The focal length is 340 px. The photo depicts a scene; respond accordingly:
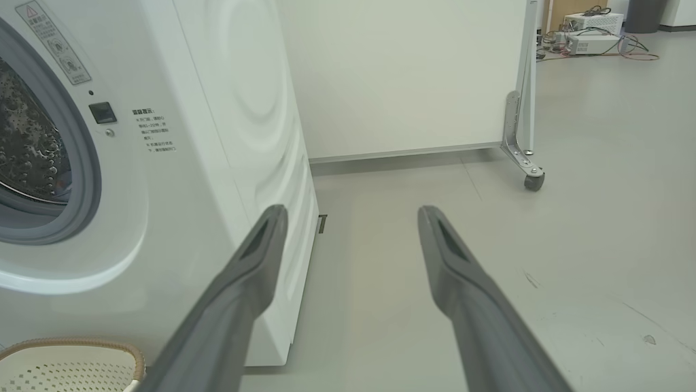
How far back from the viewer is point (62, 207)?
475 mm

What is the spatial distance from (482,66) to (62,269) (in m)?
1.119

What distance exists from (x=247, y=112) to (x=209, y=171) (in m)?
0.157

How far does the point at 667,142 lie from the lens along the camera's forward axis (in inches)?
45.04

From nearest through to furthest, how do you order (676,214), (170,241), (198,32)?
(198,32)
(170,241)
(676,214)

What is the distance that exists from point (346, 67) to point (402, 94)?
19.5 cm

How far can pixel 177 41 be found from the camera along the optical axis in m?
0.330

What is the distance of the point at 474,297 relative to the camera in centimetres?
7.9

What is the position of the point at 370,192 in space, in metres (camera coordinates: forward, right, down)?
(1.126, 0.073, -0.010)

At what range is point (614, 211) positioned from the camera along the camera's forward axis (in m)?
0.853

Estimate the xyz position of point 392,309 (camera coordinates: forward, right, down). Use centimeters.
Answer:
(67.9, 9.0, 23.4)

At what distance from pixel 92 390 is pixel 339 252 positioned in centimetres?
57.1

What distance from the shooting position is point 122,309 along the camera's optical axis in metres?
0.489

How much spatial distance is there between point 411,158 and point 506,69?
0.444 meters

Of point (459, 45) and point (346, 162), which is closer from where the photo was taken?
point (459, 45)

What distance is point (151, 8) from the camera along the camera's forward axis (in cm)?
29.6

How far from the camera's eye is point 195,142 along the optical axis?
0.349 metres

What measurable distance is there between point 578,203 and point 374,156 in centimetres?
62.8

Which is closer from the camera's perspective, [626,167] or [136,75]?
[136,75]

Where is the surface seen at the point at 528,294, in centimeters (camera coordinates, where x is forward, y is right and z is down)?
(66.3, 36.0, 19.7)

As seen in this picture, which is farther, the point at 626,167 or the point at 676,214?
the point at 626,167

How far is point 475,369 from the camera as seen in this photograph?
6.9 centimetres

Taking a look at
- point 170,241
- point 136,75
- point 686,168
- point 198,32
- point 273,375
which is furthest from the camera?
point 686,168
